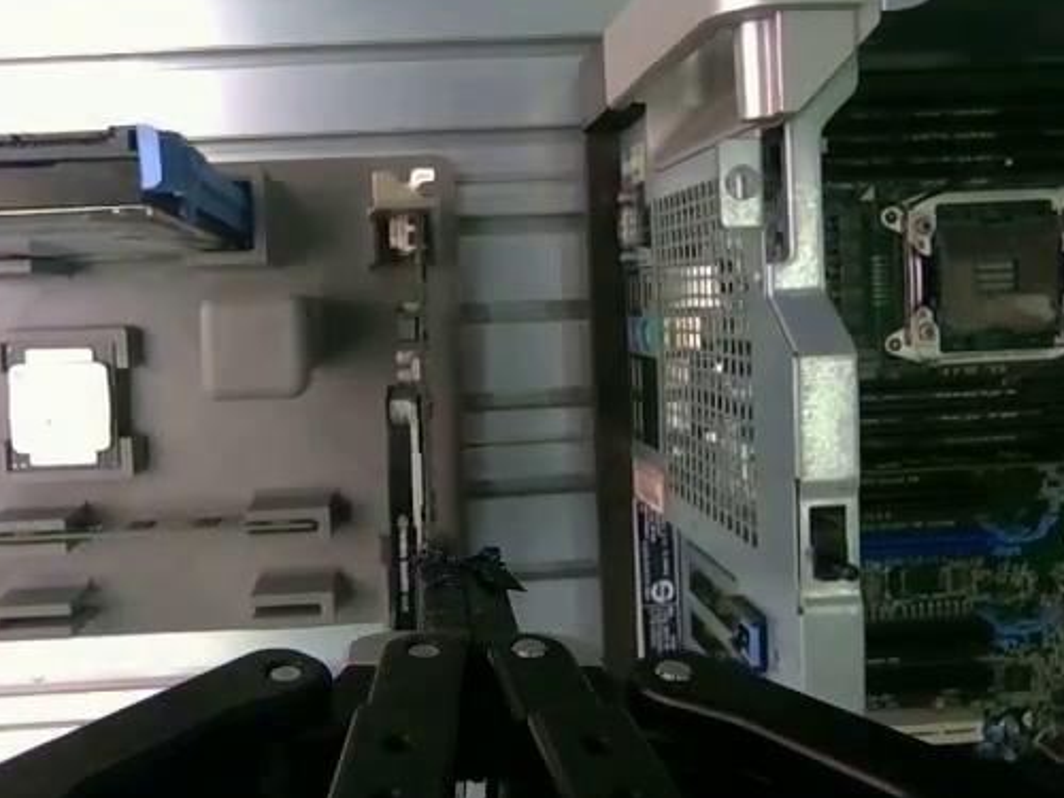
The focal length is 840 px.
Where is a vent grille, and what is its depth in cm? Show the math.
Location: (703, 254)
Edge pixels: (706, 181), (706, 516)
Size in pixels = 516 − 181 = 335 px
Actual size ≈ 11.2 cm
Distance from the camera = focal length × actual size / size in pixels = 840 × 11.2 / 335 = 28.1 cm
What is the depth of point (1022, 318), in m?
0.369
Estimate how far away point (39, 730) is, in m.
0.380
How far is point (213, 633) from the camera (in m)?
0.379
